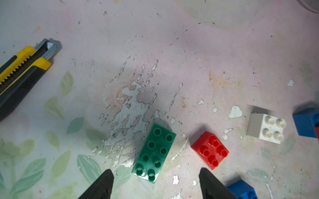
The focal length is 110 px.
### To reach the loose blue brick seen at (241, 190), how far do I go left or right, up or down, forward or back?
4.5 in right, 2.8 in down and 0.9 in forward.

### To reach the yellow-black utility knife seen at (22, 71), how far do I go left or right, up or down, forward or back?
6.4 in left, 2.4 in up and 3.1 in forward.

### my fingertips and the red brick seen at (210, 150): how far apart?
3.2 in.

